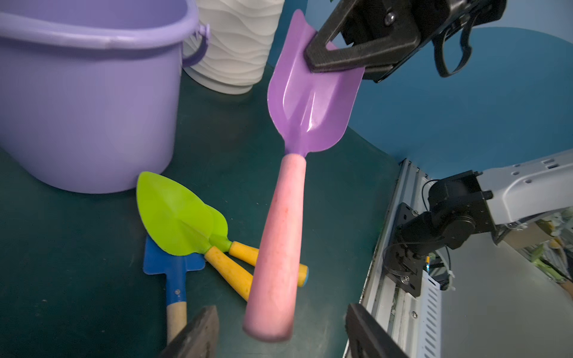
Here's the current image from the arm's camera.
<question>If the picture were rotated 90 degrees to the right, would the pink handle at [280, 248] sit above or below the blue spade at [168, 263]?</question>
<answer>Below.</answer>
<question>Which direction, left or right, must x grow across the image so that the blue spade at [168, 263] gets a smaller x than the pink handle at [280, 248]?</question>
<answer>Right.</answer>
